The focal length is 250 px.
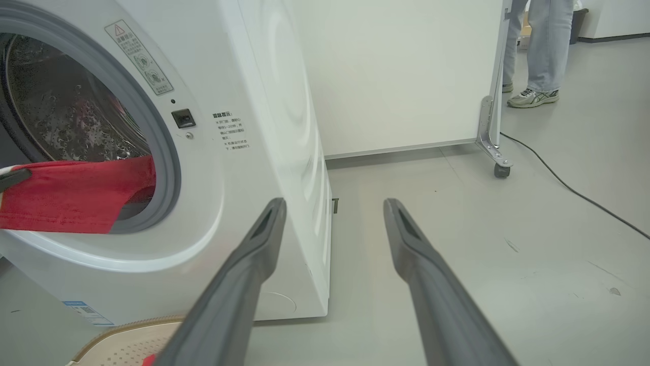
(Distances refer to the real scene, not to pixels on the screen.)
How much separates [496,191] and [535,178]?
0.481ft

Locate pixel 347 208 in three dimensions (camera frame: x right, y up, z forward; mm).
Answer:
(72, -87, 795)

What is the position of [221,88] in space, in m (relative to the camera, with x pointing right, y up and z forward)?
(-0.103, 0.092, 0.245)

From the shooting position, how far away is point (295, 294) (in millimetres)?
446

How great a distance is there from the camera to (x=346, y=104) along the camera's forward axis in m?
0.838

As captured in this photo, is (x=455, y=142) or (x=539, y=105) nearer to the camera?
(x=455, y=142)

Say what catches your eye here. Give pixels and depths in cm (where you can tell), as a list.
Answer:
- dark cable (573, 191)
- caster (500, 170): 77.1 cm

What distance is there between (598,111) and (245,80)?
1.510 meters

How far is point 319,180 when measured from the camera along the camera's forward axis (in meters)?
0.604

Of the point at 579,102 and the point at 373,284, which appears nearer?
the point at 373,284

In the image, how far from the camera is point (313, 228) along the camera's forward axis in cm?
46.6

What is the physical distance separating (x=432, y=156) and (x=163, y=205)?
0.901 m

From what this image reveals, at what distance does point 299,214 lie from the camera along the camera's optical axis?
0.381 meters

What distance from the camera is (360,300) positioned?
536mm

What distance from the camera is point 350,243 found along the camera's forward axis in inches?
26.53

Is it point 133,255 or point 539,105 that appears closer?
point 133,255

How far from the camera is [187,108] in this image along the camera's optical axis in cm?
27.4

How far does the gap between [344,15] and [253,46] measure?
541 mm
